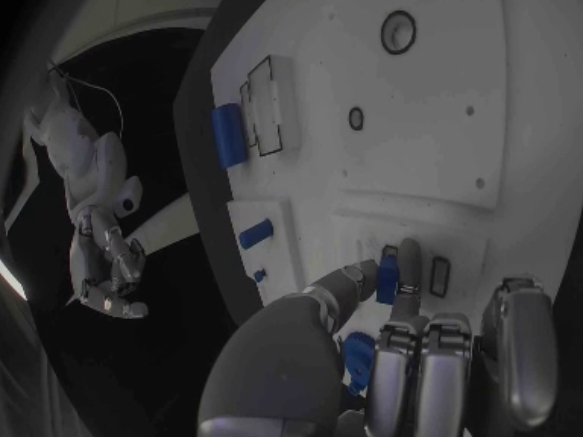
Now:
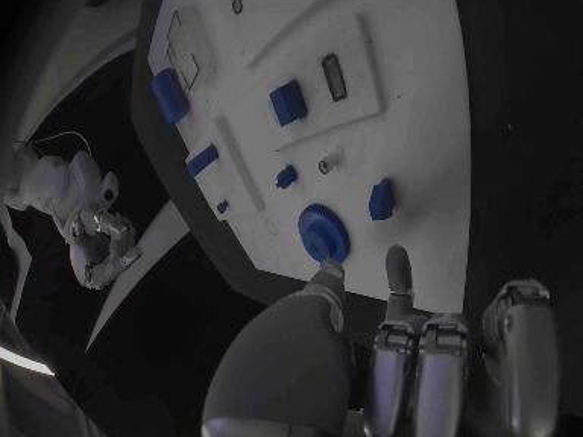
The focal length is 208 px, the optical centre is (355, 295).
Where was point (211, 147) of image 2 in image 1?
[267, 223]
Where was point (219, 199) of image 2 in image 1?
[258, 267]
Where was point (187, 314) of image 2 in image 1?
[176, 313]
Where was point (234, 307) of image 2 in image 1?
[224, 324]
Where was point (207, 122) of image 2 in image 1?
[268, 193]
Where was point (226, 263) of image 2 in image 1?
[237, 300]
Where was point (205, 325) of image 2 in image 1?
[191, 331]
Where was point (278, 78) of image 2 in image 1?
[378, 230]
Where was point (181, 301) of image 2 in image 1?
[173, 298]
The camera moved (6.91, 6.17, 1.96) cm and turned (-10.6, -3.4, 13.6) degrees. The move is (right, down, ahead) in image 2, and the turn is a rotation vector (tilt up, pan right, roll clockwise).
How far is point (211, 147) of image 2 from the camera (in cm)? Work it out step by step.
In image 1: (267, 223)
Lens distortion: too large to triangulate
Depth ≈ 18.8 cm
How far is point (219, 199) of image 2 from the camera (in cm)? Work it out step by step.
In image 1: (258, 267)
Lens distortion: too large to triangulate
Depth ≈ 26.8 cm
